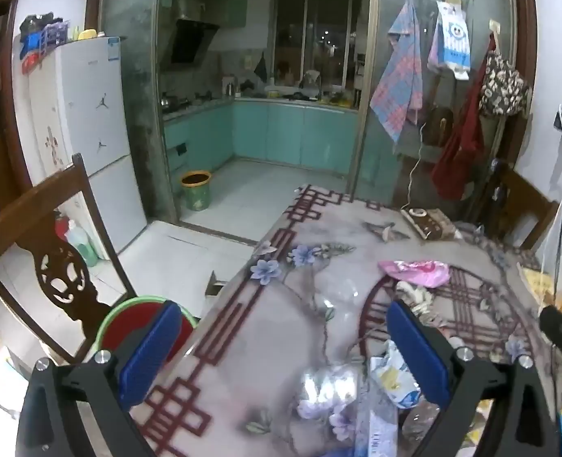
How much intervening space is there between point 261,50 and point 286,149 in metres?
1.415

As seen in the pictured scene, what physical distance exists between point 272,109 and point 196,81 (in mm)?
1027

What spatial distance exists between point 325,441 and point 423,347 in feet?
0.911

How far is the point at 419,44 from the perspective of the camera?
69.5 centimetres

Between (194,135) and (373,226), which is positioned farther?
(194,135)

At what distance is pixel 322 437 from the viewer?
0.235 meters

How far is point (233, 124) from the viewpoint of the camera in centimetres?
270.6

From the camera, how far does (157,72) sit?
1205 millimetres

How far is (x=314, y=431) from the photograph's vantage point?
0.243 meters

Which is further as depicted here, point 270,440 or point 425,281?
point 425,281

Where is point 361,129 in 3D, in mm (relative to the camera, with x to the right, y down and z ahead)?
(366, -450, 1041)

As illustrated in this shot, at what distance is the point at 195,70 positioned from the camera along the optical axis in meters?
2.397

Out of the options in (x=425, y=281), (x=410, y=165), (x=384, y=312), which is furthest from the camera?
(x=410, y=165)

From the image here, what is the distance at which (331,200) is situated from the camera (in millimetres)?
718

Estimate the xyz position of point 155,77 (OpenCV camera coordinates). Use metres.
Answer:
(-0.781, -0.934, 1.207)

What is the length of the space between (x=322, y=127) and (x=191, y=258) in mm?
1802

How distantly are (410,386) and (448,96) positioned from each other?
1.094 meters

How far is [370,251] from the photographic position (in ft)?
1.781

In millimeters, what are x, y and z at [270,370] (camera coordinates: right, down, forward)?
(-15, 203, 319)

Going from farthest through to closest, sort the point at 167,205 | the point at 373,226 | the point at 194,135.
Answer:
the point at 194,135 > the point at 167,205 > the point at 373,226

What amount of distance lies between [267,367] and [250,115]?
2.707 meters

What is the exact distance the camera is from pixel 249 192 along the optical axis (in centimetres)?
227.2

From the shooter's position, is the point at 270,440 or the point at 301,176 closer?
the point at 270,440
